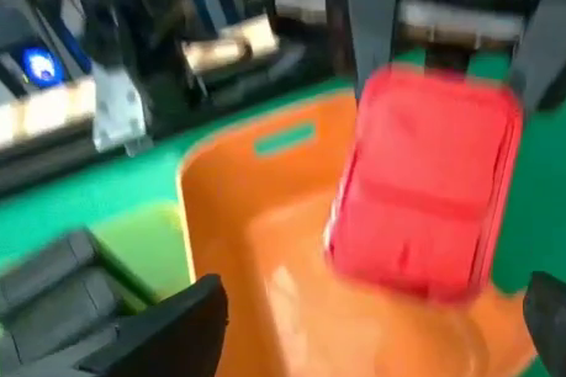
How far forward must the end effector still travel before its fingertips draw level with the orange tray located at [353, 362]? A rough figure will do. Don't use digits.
Ten centimetres
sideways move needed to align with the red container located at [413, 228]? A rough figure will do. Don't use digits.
Right one centimetre
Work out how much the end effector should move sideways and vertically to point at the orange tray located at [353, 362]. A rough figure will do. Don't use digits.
Left zero centimetres / down eleven centimetres
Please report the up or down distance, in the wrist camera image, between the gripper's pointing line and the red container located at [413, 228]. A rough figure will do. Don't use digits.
Up two centimetres
